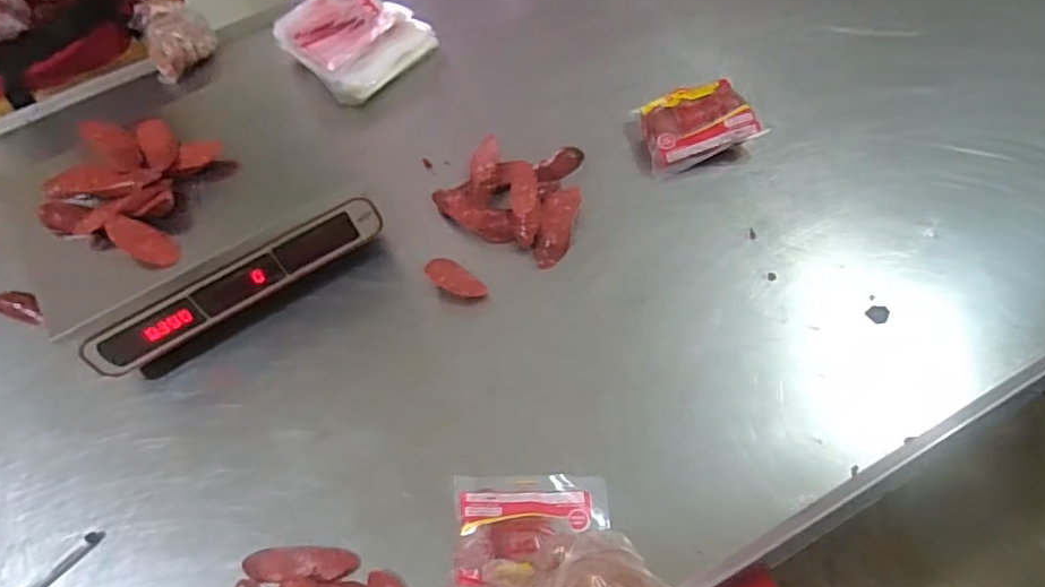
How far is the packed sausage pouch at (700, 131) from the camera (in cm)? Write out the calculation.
Edge pixels: (643, 149), (749, 103)
Actual size ~ 14.7 cm
Apparent size = sqrt((749 - 643)**2 + (149 - 103)**2) = 116 px
Focal length ~ 640 px
Depth = focal length * actual size / apparent size = 640 * 14.7 / 116 = 81.1 cm
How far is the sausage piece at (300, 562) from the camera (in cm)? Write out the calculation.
Edge pixels: (241, 566), (360, 561)
Actual size ~ 11.5 cm
Apparent size = sqrt((360 - 241)**2 + (566 - 561)**2) = 119 px
Depth = focal length * actual size / apparent size = 640 * 11.5 / 119 = 61.8 cm
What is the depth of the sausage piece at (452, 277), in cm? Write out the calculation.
Edge pixels: (429, 261), (481, 299)
Actual size ~ 7.6 cm
Apparent size = sqrt((481 - 429)**2 + (299 - 261)**2) = 64 px
Depth = focal length * actual size / apparent size = 640 * 7.6 / 64 = 76.0 cm
